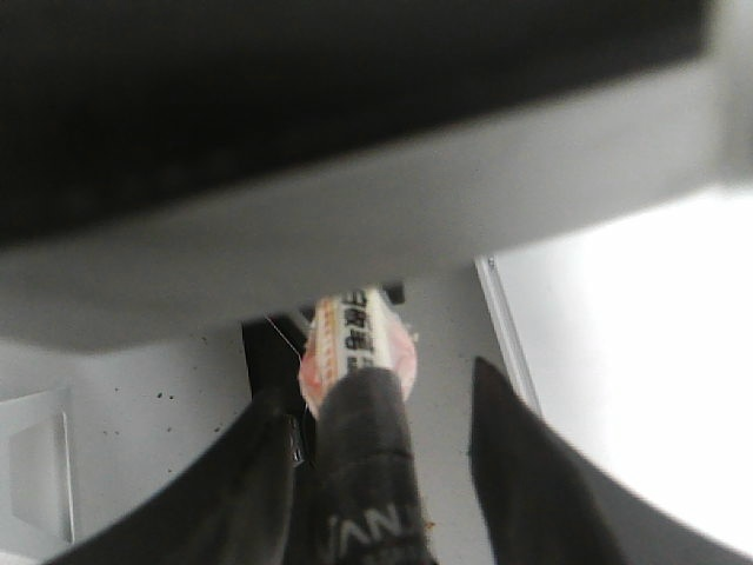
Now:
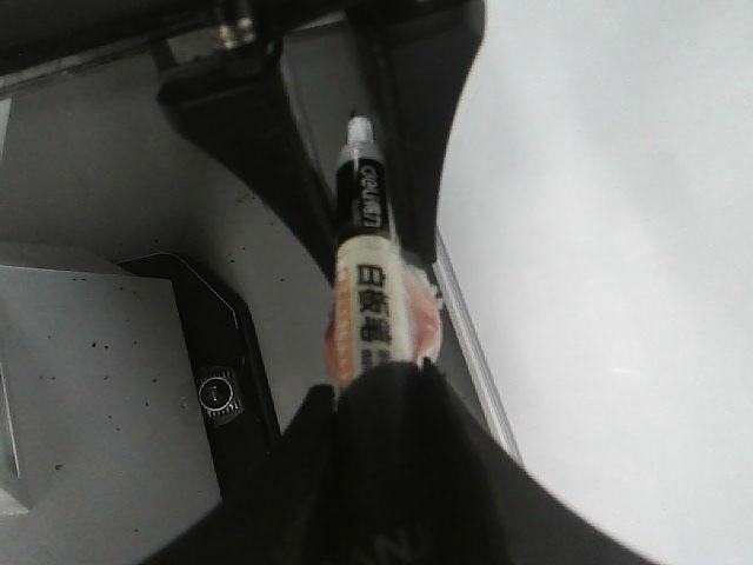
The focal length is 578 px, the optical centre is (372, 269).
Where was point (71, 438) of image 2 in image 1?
[128, 494]
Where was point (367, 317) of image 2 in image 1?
moved
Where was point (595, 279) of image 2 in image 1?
[697, 415]
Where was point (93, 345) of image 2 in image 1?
[159, 396]
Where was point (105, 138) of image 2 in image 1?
hidden
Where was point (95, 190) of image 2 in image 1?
hidden
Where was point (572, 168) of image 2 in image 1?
[673, 284]
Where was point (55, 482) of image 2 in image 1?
hidden
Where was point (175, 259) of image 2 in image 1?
hidden
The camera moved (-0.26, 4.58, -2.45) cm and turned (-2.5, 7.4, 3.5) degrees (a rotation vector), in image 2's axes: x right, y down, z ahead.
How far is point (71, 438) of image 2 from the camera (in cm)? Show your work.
Same point in image 1: (128, 494)
Lens distortion: small
With the camera's turn undone = (128, 494) rotated by (2.5, -7.4, -3.5) degrees = (54, 496)
Parallax in y = 496 - 438 = 58 px
Pixels from centre = 496 - 269 = 227 px
Depth = (focal length * move down - pixels from centre * move ahead) / parallax = (578 * 4.58 - 227 * (-2.45)) / 58 = (2647.24 - (-556.15)) / 58 = 3203.39 / 58 = 55.2 cm
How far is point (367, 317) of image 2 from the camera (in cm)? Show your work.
Same point in image 1: it moved, so can't triangulate
Depth ~ 12.4 cm
